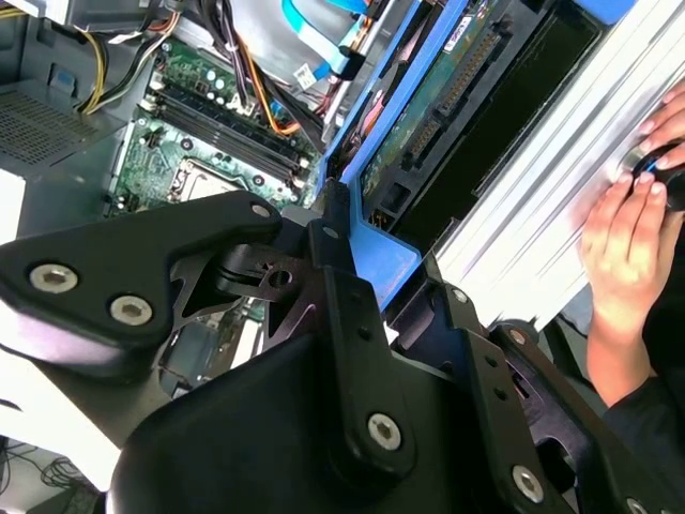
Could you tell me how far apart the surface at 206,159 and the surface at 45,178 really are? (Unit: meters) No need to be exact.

Around 0.14 m, point to point.

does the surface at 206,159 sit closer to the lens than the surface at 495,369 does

No.

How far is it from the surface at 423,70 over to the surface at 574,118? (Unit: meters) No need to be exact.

Best guess: 0.35 m.

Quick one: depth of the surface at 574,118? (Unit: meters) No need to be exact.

Around 0.41 m.

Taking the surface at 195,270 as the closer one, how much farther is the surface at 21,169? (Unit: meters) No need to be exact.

Approximately 0.19 m.

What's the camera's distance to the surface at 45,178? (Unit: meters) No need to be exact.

0.30 m from the camera.

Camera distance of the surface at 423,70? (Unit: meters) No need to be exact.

About 0.13 m.

